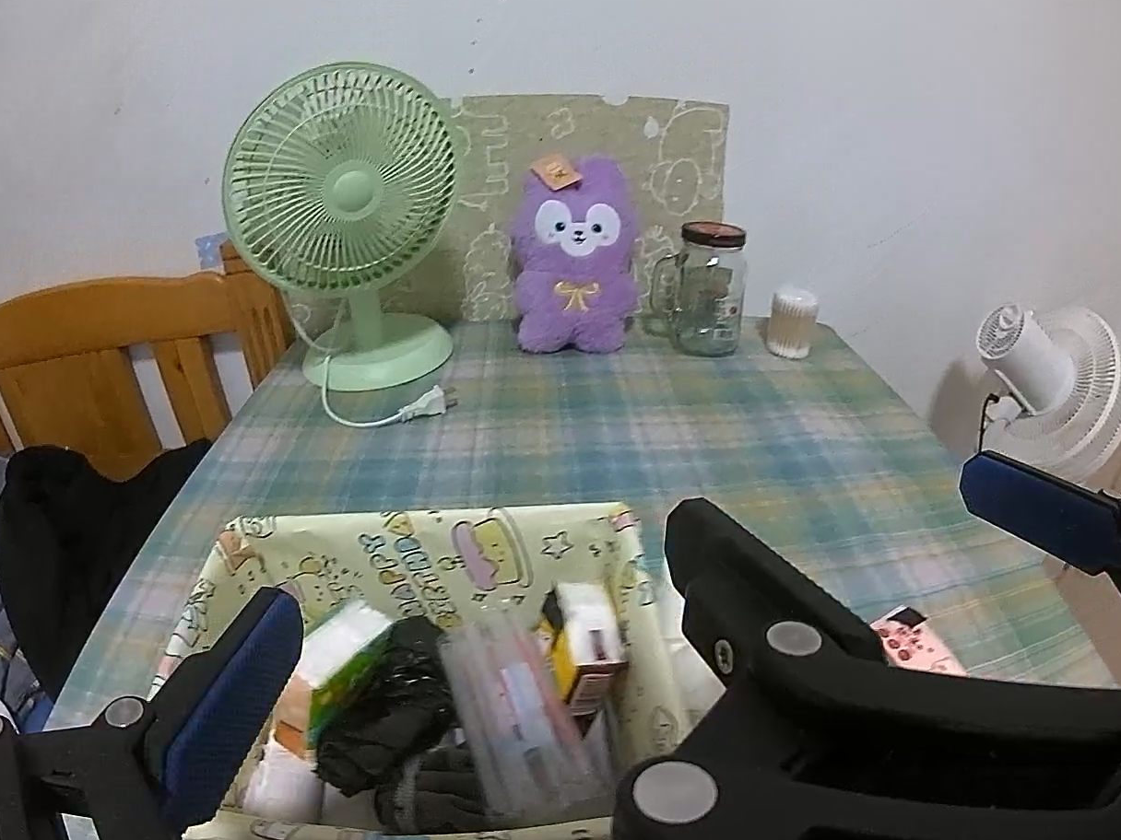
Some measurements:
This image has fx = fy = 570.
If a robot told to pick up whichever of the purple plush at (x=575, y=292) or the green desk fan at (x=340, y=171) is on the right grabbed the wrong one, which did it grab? The green desk fan
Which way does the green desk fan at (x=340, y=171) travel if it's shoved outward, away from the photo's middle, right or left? Left
